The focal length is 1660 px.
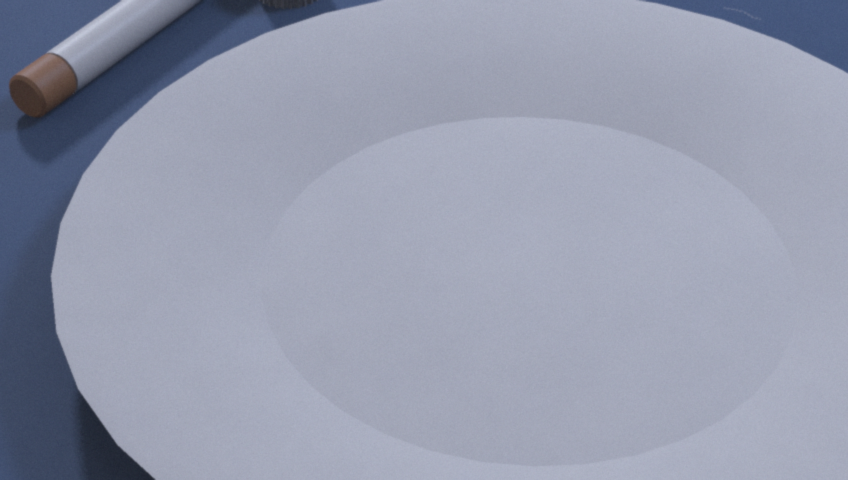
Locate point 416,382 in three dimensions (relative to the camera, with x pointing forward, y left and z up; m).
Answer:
(0.397, 0.002, -0.034)

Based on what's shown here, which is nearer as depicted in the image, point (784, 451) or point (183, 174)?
point (784, 451)

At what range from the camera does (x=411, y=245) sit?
43.7 centimetres

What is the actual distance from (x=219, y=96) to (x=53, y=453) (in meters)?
0.129

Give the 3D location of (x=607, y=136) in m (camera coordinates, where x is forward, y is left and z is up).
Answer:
(0.475, -0.053, 0.030)

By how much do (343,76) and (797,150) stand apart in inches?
5.19

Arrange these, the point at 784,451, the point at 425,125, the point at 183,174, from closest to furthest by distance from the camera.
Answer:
the point at 784,451, the point at 183,174, the point at 425,125

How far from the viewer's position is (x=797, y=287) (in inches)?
16.67

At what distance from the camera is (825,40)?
0.522 meters

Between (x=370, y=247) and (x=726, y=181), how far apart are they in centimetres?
10.2

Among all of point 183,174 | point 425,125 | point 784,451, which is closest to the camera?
point 784,451

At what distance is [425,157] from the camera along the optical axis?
467 millimetres

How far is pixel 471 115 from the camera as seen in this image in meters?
0.482

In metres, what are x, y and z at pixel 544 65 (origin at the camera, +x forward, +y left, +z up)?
(0.492, -0.036, 0.052)

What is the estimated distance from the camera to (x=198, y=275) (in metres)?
0.419

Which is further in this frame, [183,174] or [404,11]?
[404,11]

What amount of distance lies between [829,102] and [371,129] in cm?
13.0

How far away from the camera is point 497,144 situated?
0.472 metres

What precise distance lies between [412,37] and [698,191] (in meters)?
0.102

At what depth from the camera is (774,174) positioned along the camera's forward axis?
0.455 metres

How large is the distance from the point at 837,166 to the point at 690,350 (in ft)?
0.266

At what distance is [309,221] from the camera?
17.50 inches
